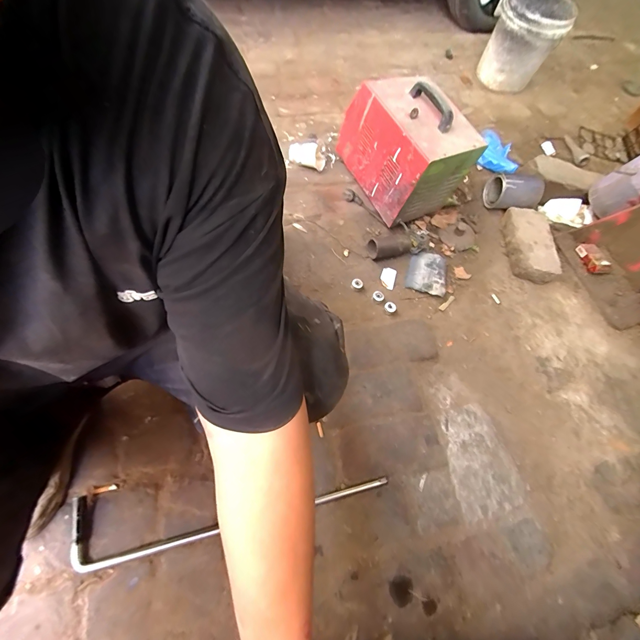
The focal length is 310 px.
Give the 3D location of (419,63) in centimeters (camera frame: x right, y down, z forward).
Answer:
(41.9, -108.4, 132.7)

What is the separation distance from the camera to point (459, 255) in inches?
39.46

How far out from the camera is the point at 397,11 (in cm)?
143.2

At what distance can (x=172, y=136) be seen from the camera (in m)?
0.165

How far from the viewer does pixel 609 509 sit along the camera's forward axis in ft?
2.326

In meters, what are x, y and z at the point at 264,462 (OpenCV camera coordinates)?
(-0.047, 0.121, 0.266)

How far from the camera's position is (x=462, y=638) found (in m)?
0.561

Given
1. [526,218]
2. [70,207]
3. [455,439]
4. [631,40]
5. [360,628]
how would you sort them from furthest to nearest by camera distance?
[631,40]
[526,218]
[455,439]
[360,628]
[70,207]

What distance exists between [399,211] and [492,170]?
0.456 meters

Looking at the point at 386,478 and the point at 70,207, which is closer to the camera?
the point at 70,207

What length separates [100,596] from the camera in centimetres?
54.8

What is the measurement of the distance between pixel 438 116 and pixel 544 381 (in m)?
0.714

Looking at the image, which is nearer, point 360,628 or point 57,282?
point 57,282

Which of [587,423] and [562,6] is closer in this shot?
[587,423]

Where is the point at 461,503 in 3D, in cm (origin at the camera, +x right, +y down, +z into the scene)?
(30.0, 38.8, 66.7)

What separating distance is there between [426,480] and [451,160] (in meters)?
0.754

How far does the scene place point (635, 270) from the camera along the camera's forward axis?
894mm

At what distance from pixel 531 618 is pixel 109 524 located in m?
0.804

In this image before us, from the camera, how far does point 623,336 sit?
2.798 feet

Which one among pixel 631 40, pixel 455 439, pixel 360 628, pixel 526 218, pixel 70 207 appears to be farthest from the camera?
pixel 631 40

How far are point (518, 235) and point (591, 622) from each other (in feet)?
2.959

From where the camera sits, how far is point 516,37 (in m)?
1.113

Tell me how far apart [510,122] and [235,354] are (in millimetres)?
1519
